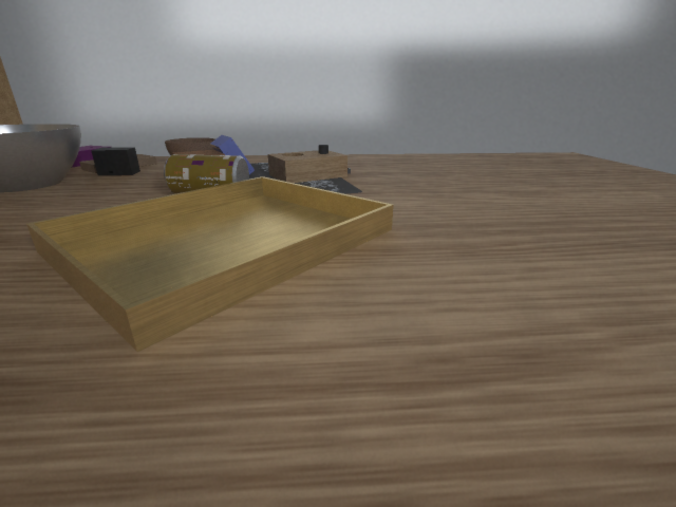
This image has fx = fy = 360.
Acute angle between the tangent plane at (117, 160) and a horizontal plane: 90°
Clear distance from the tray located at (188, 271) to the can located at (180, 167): 1.0 cm
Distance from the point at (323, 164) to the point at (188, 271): 43.8 cm
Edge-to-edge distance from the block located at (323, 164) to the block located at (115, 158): 29.1 cm
